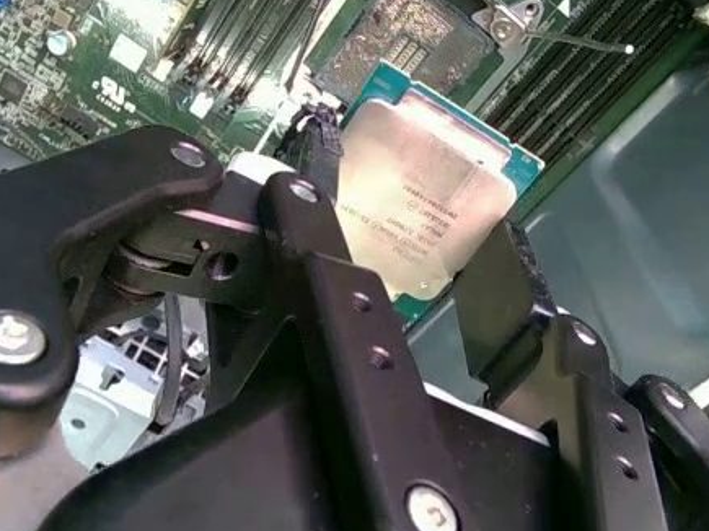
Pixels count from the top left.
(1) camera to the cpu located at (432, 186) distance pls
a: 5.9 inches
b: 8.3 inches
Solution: a
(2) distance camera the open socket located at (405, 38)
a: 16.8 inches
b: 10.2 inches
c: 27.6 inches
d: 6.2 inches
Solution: b
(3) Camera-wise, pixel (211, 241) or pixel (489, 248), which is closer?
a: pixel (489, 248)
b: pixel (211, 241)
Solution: b
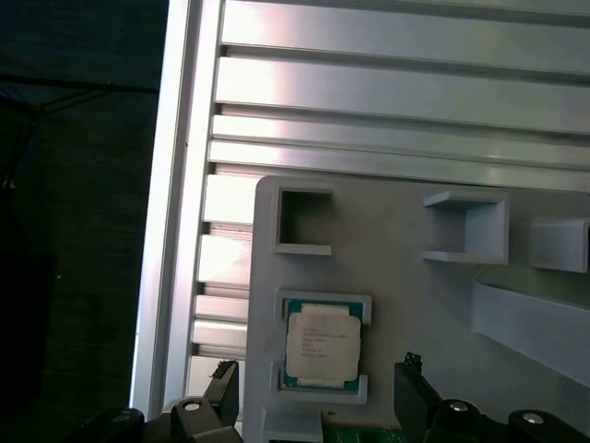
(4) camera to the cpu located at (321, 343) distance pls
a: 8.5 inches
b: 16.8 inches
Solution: a
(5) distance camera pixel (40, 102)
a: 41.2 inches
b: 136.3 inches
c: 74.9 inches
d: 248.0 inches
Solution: a
